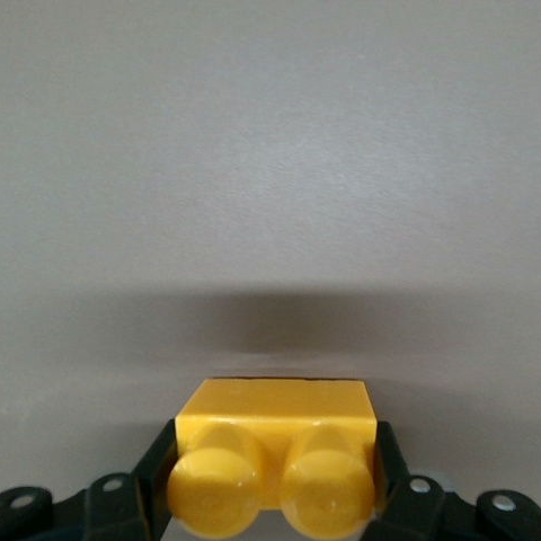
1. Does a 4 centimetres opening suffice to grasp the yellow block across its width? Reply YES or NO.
NO.
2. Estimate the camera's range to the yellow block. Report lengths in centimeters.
13.8
